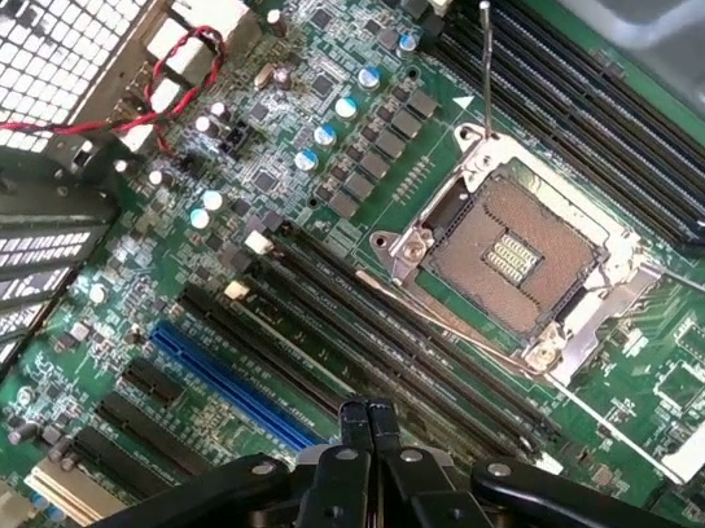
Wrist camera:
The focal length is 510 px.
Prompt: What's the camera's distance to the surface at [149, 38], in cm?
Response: It's roughly 17.9 centimeters from the lens.

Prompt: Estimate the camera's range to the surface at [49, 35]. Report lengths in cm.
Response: 14.1 centimeters.

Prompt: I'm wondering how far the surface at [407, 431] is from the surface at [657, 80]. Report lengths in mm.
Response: Just about 176 millimeters.

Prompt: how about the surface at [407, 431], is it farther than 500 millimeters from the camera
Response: no

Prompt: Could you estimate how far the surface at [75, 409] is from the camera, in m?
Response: 0.221 meters from the camera.

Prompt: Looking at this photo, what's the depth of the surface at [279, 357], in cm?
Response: I'd say 21.0 centimeters.

